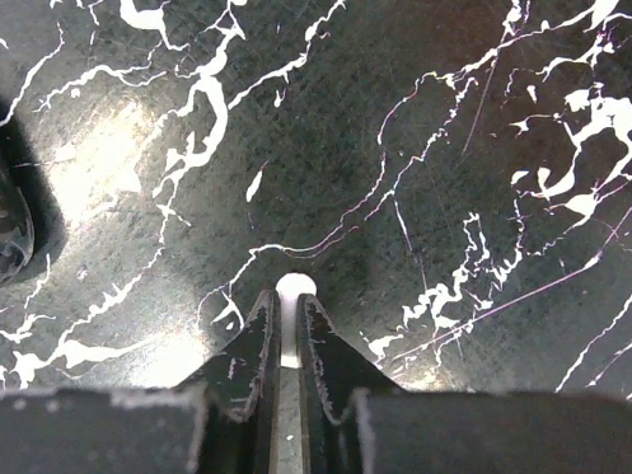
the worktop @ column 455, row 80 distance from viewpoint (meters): 0.159
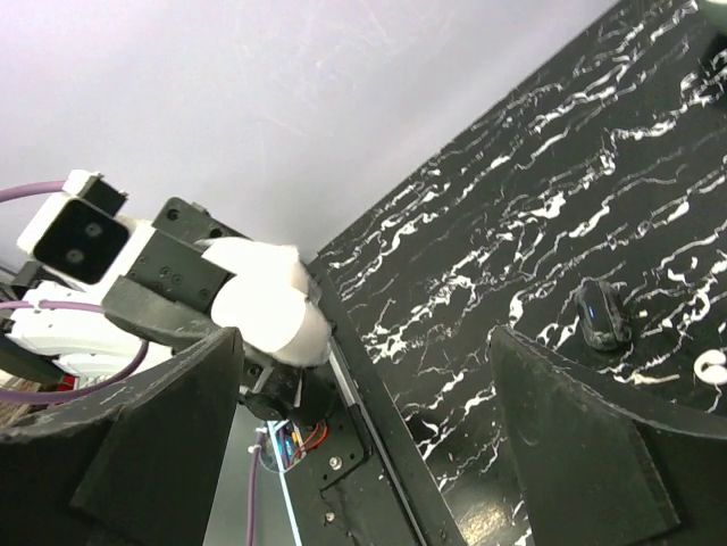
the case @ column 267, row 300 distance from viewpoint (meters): 0.171
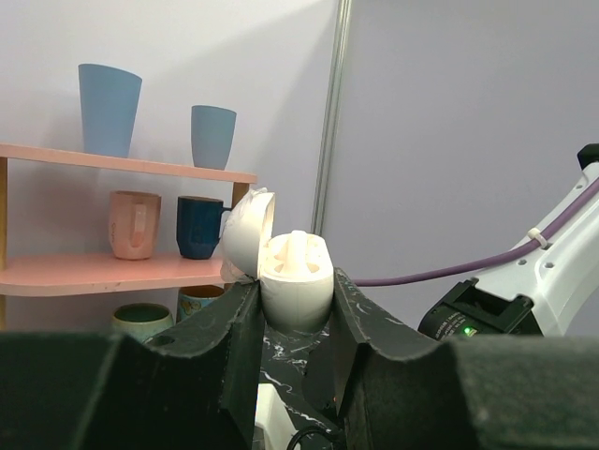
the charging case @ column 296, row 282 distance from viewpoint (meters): 0.108
